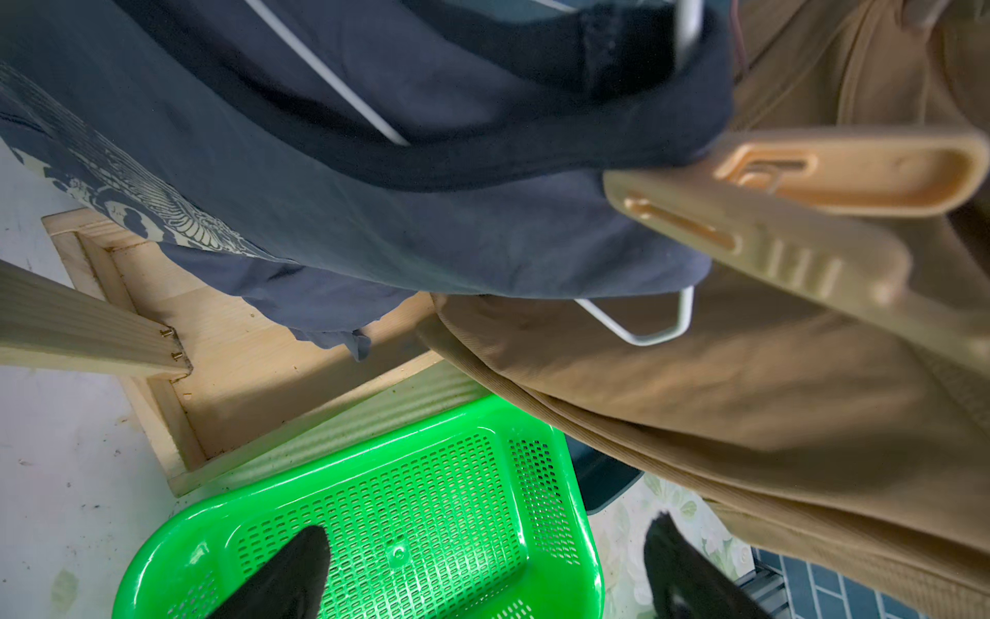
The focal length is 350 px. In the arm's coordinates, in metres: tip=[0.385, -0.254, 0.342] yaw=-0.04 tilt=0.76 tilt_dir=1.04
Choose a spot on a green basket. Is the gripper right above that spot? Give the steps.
Green basket: pixel (448, 510)
Spot straight below the gripper: (375, 442)
Offset right in the picture ≈ 0.098 m
Offset up in the picture ≈ -0.083 m
Picture right, in the arm's axes = (cos(yaw), sin(yaw)) = (cos(-0.04), sin(-0.04)) = (0.999, -0.040)
Picture up, in the arm's axes = (-sin(yaw), cos(yaw)) = (0.040, 0.999)
Move = offset right · picture right + offset up · picture up = 0.098 · (0.999, -0.040) + (-0.083) · (0.040, 0.999) = (0.095, -0.087) m
Target = tip + move = (0.385, -0.254) + (0.095, -0.087) = (0.480, -0.341) m
Length of the move = √(0.095² + (-0.087)²) = 0.129 m
Lined up (within 0.02 m)? 0.129 ≥ 0.02, so no
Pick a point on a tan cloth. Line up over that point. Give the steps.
Tan cloth: pixel (789, 411)
Spot straight below the gripper: (375, 442)
Offset right in the picture ≈ 0.147 m
Offset up in the picture ≈ 0.028 m
Picture right, in the arm's axes = (cos(yaw), sin(yaw)) = (cos(-0.04), sin(-0.04)) = (0.999, -0.040)
Picture up, in the arm's axes = (-sin(yaw), cos(yaw)) = (0.040, 0.999)
Move = offset right · picture right + offset up · picture up = 0.147 · (0.999, -0.040) + 0.028 · (0.040, 0.999) = (0.148, 0.022) m
Target = tip + move = (0.385, -0.254) + (0.148, 0.022) = (0.533, -0.232) m
Length of the move = √(0.148² + 0.022²) = 0.150 m
Lined up before moving (within 0.02 m)? 0.150 ≥ 0.02, so no
